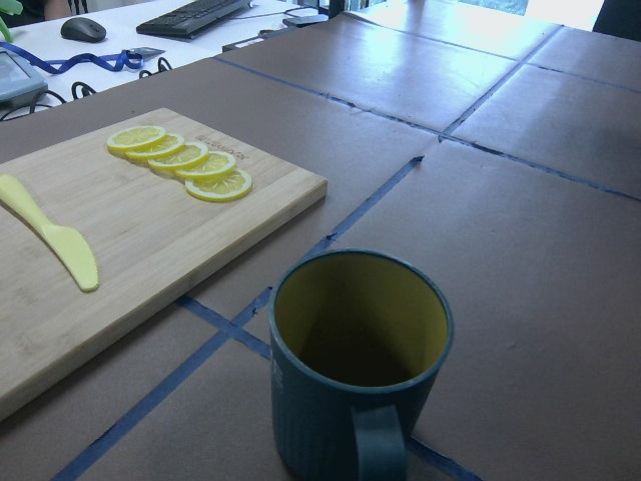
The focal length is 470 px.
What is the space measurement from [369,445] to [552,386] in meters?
0.182

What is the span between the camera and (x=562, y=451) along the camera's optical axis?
10.38 inches

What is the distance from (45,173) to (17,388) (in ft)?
0.762

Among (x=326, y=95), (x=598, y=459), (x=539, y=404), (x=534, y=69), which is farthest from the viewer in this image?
(x=534, y=69)

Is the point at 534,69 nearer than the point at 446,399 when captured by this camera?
No

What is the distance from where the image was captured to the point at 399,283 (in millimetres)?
239

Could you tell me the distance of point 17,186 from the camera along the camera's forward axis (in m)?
0.389

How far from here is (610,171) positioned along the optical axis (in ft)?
1.787

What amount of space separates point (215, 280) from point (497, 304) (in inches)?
8.43

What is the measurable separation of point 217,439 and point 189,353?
0.206 feet

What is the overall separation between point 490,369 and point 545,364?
0.040 meters

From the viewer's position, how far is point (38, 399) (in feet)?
0.863

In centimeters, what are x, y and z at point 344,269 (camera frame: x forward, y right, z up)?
(24.3, 1.2, -1.3)

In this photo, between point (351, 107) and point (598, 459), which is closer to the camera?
point (598, 459)

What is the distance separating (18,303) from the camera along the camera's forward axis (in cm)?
29.7

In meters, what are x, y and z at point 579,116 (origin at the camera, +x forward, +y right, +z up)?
(0.678, 0.377, 0.185)

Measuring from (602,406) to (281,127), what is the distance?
0.433m

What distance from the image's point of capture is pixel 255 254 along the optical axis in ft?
1.240

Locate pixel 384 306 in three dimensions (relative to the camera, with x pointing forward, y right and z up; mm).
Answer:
(250, 34, -34)

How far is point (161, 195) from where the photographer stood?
40.4 cm

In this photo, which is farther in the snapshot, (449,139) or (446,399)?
(449,139)

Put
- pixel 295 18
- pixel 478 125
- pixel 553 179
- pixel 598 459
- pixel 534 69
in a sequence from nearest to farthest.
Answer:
pixel 598 459 < pixel 553 179 < pixel 478 125 < pixel 534 69 < pixel 295 18

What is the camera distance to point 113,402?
265 millimetres
